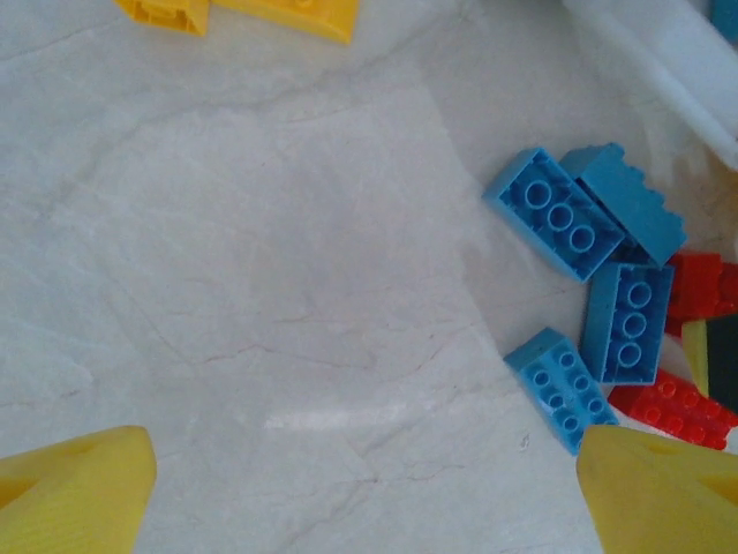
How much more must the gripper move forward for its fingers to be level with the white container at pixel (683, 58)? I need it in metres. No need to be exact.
0.15 m.

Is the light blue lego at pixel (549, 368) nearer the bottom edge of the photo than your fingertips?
No.

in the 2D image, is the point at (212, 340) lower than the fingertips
No.

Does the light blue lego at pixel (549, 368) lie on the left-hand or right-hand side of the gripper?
Right.

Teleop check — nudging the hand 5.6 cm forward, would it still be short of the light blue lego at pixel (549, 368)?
Yes.

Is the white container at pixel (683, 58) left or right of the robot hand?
Right.

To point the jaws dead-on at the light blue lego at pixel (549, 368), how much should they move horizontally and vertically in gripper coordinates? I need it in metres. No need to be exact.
Right: 0.10 m and down: 0.07 m.

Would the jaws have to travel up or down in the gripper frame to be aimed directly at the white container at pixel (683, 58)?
Up.

